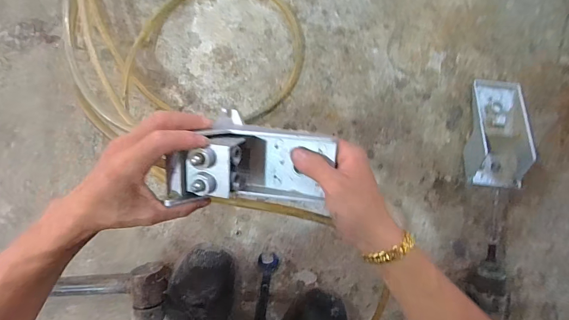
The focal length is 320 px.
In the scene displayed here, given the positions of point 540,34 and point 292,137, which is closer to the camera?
point 292,137

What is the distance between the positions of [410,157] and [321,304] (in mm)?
262

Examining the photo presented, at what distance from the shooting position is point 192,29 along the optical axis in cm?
48.3

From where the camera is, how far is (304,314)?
483 mm

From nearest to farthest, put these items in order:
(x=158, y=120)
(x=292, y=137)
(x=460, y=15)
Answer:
(x=158, y=120), (x=292, y=137), (x=460, y=15)

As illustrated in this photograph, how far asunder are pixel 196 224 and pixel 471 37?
0.521m

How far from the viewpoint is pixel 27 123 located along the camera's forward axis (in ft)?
1.621

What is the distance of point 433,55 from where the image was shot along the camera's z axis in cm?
49.0

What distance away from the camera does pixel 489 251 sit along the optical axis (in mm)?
479

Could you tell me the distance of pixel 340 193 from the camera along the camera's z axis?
281 mm

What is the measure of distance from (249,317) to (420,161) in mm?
371

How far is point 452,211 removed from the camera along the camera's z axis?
0.504 metres

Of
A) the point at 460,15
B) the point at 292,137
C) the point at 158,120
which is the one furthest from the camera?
the point at 460,15

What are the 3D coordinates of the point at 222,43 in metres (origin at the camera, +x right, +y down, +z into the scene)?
(-0.095, -0.179, 0.485)

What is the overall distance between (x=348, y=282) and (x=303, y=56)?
1.198 feet

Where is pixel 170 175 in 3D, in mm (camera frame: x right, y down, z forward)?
(-104, 14, 293)

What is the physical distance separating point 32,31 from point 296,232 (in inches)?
19.82

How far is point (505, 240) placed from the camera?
50.0cm

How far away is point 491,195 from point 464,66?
0.205m

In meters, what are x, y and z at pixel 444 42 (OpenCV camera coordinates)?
(0.250, -0.185, 0.489)

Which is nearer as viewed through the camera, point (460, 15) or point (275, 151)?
point (275, 151)

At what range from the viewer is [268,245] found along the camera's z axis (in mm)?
504

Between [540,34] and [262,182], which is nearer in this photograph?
[262,182]
